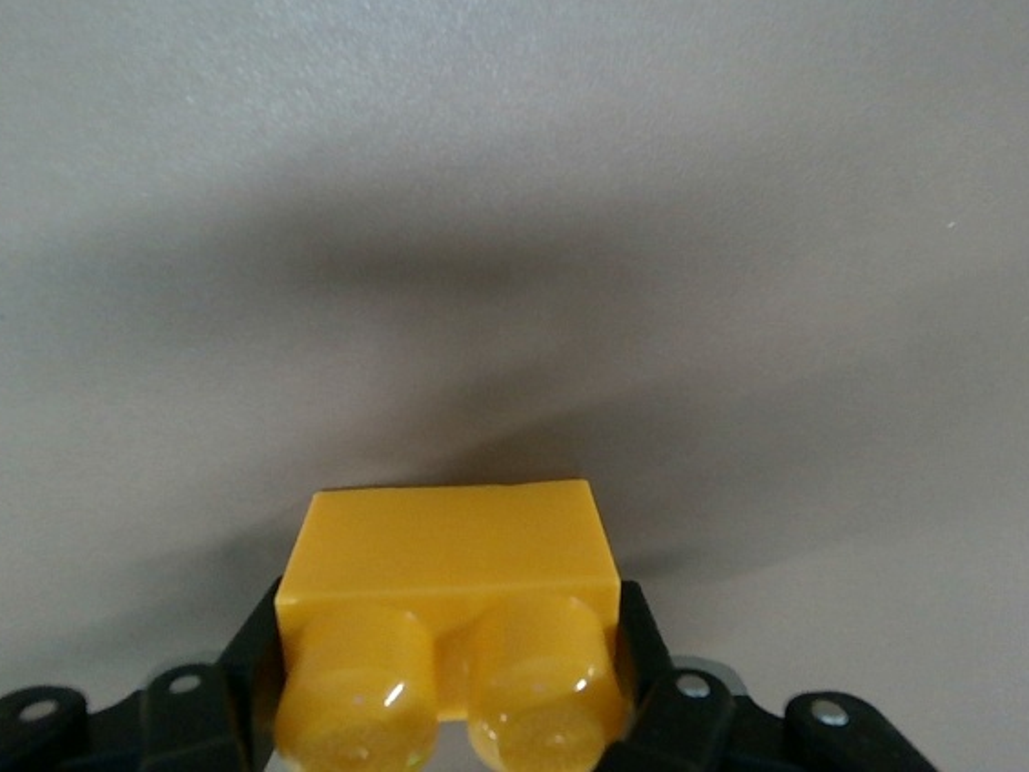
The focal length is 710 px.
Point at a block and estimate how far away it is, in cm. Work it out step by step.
Location: (447, 563)
Endpoints: (281, 630), (616, 625)
Size in the image = sqrt((616 - 281)^2 + (630 - 625)^2) = 335 px
True size ≈ 6.1 cm
Depth = focal length * true size / size in the image = 710 * 6.1 / 335 = 12.9 cm
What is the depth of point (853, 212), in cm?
15.2
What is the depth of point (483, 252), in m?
0.15
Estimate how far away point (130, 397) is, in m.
0.15
